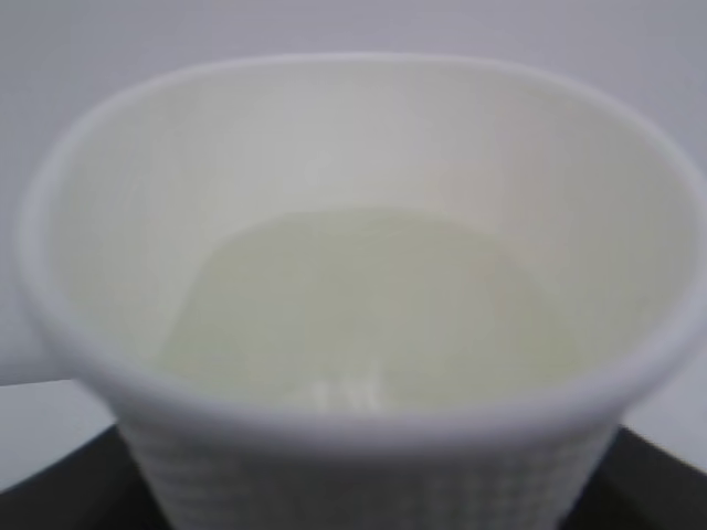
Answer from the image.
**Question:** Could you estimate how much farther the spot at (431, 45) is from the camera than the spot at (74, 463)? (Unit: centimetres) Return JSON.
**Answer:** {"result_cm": 16.8}

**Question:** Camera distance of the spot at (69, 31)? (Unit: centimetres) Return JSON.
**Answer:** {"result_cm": 22.2}

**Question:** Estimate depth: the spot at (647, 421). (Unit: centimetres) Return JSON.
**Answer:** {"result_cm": 26.5}

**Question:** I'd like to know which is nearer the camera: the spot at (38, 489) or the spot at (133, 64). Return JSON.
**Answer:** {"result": "spot at (38, 489)"}

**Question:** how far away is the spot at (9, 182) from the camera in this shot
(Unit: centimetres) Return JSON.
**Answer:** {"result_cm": 25.4}

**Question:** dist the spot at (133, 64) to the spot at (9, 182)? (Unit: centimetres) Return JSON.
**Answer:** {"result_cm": 8.4}

